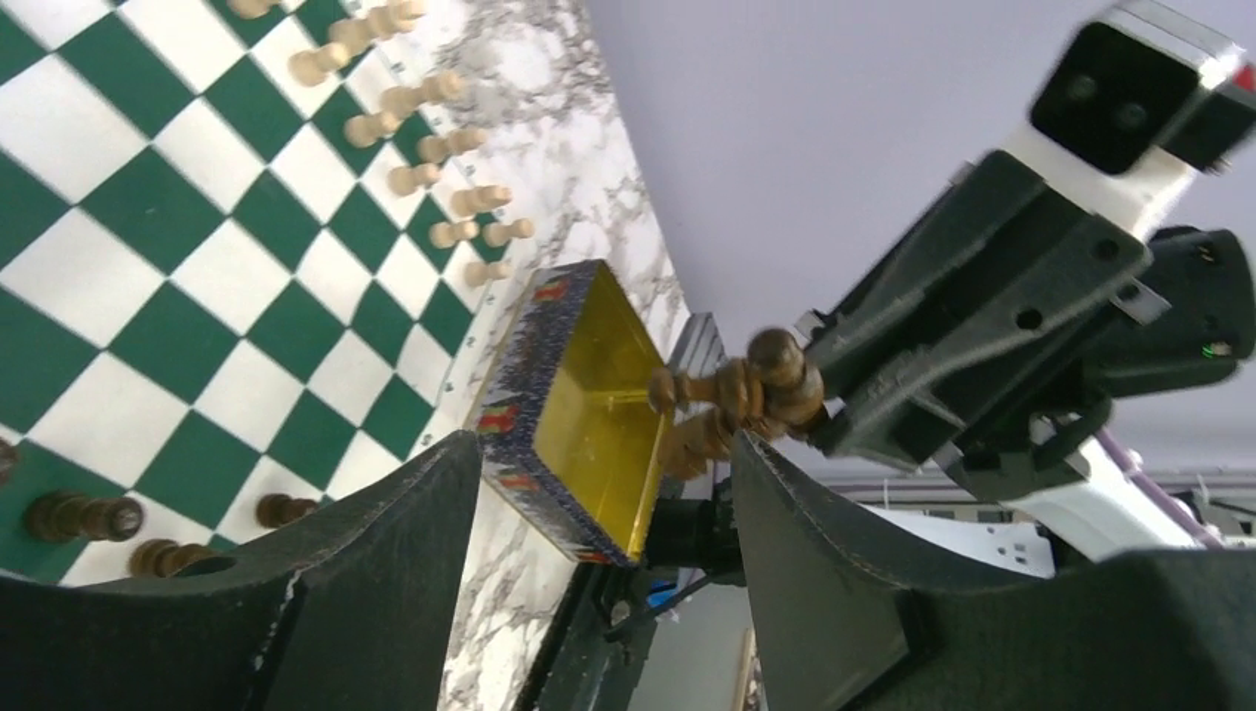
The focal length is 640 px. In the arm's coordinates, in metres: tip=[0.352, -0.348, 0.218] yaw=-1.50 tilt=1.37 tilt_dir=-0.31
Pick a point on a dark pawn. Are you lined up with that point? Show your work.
Dark pawn: pixel (67, 517)
Spot straight below the gripper: (137, 479)
Offset right in the picture: about -0.026 m
Offset up in the picture: about -0.014 m
Picture right, in the arm's axes = (cos(yaw), sin(yaw)) = (cos(-1.50), sin(-1.50)) = (0.071, -0.997)
Picture up, in the arm's axes = (-sin(yaw), cos(yaw)) = (0.997, 0.071)
Move = offset right * picture right + offset up * picture up = -0.026 * (0.071, -0.997) + (-0.014) * (0.997, 0.071) = (-0.016, 0.025) m
Target = tip + move = (0.352, -0.348) + (-0.016, 0.025) = (0.336, -0.323) m
Length of the move = sqrt((-0.016)^2 + 0.025^2) = 0.030 m
Lined up (within 0.02 m)? 0.030 >= 0.02, so no
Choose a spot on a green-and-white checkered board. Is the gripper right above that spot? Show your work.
Green-and-white checkered board: pixel (237, 304)
Spot straight below the gripper: (137, 479)
Offset right in the picture: about 0.024 m
Offset up in the picture: about 0.078 m
Picture right, in the arm's axes = (cos(yaw), sin(yaw)) = (cos(-1.50), sin(-1.50)) = (0.071, -0.997)
Picture up, in the arm's axes = (-sin(yaw), cos(yaw)) = (0.997, 0.071)
Move = offset right * picture right + offset up * picture up = 0.024 * (0.071, -0.997) + 0.078 * (0.997, 0.071) = (0.079, -0.018) m
Target = tip + move = (0.352, -0.348) + (0.079, -0.018) = (0.431, -0.366) m
Length of the move = sqrt(0.079^2 + (-0.018)^2) = 0.081 m
Lined up (within 0.02 m)? 0.081 >= 0.02, so no
